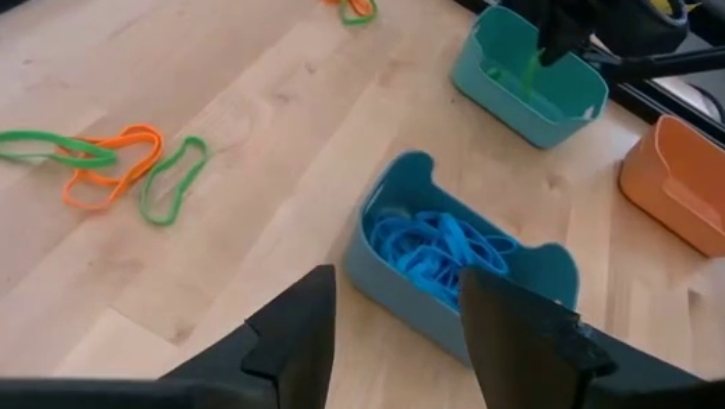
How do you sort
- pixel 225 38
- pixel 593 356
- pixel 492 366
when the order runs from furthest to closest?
pixel 225 38, pixel 492 366, pixel 593 356

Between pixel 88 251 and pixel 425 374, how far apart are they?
226mm

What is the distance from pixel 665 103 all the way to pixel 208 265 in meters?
0.641

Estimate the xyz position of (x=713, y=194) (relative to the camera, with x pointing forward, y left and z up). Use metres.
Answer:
(0.528, -0.409, 0.011)

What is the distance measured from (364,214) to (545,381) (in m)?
0.227

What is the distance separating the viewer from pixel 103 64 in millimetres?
341

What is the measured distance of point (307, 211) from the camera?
13.27 inches

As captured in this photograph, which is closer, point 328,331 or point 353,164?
point 328,331

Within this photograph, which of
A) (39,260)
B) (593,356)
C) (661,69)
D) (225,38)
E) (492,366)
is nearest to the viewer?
(593,356)

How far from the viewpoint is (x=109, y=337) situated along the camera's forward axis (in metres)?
0.246

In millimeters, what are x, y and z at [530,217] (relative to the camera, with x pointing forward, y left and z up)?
(421, -156, -12)

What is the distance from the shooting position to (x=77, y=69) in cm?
33.0

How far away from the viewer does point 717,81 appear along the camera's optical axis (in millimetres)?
750

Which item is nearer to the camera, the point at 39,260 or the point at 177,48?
the point at 39,260

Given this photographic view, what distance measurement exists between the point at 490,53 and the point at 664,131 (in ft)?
0.695

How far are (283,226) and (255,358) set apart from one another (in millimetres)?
264

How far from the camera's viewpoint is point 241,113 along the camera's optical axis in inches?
14.35

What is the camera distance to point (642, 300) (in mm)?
414

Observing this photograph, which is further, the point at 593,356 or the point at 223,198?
the point at 223,198

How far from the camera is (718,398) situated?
3.9 centimetres

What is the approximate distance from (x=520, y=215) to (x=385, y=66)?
200 millimetres

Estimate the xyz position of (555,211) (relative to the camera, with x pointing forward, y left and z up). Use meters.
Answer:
(0.439, -0.187, -0.007)

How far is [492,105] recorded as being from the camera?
472 millimetres
